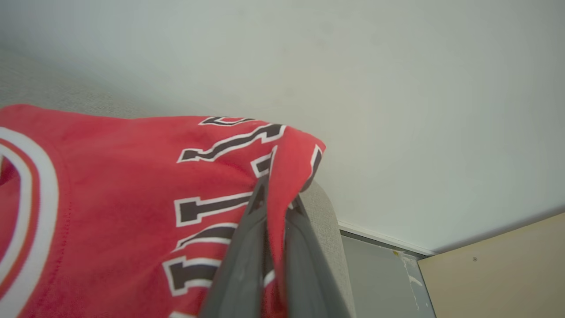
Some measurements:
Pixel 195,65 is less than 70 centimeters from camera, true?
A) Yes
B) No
A
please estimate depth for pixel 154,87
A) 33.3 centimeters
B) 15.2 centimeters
A
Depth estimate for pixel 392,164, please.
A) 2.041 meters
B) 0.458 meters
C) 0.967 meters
B
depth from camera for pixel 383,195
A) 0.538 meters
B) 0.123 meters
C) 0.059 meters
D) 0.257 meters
A
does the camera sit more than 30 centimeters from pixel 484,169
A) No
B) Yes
B
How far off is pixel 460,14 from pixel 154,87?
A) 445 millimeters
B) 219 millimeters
A
